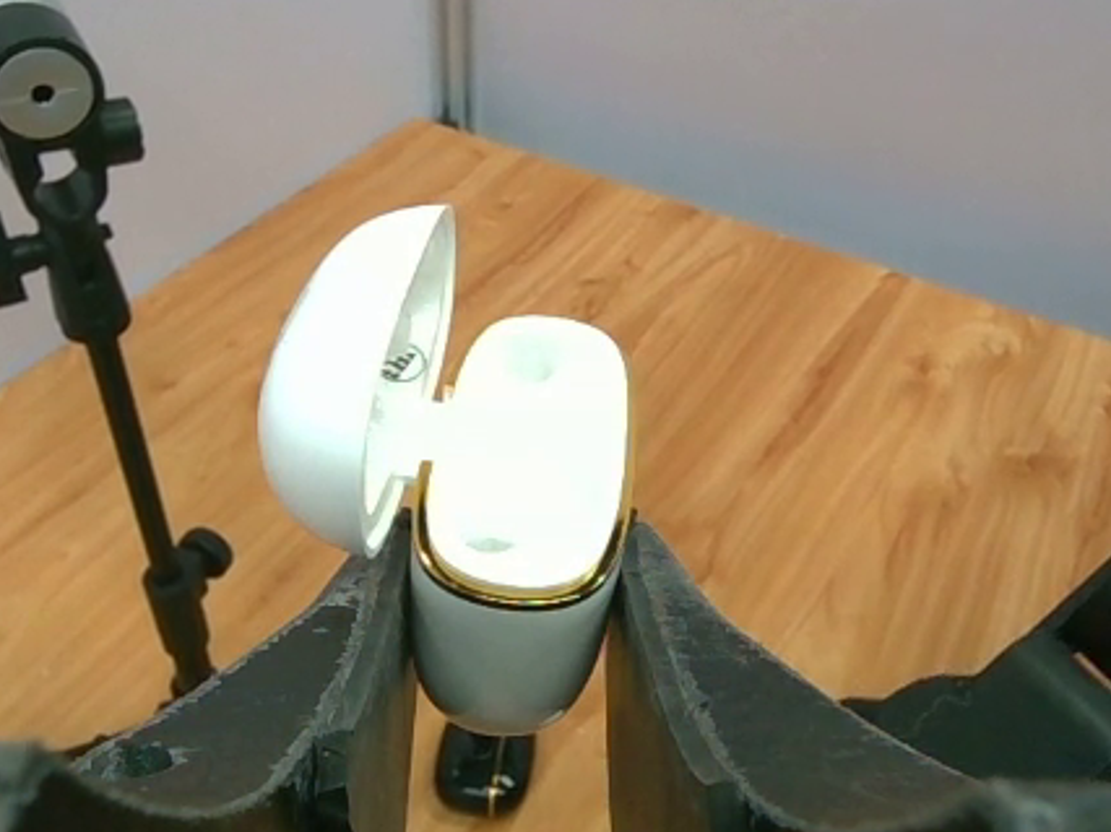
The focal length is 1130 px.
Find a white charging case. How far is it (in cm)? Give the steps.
Position in the image: (503, 443)
Edge pixels: (326, 260), (603, 627)
Size in the image = √((603 - 326)² + (627 - 260)²) = 460 px
Real size ≈ 4.8 cm
Distance from the camera = focal length × real size / size in the image = 1130 × 4.8 / 460 = 11.8 cm
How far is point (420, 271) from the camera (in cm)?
12.8
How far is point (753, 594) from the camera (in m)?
0.61
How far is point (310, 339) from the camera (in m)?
0.11
